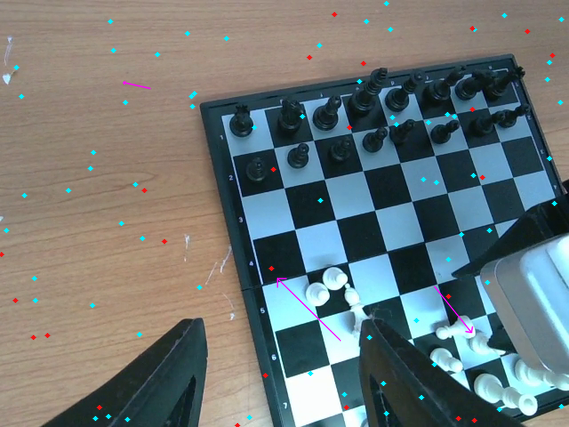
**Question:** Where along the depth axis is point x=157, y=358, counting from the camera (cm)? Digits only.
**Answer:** 7.0

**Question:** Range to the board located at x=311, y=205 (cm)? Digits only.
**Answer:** 25.7

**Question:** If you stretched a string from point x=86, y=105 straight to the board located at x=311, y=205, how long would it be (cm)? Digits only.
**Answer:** 18.9

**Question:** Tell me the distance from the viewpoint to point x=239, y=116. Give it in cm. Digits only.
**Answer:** 24.1

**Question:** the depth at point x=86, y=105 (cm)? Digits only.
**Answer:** 26.5

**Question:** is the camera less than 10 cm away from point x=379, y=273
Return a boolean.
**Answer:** False

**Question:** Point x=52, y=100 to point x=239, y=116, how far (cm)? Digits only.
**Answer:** 14.9

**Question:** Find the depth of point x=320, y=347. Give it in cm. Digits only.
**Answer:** 23.9

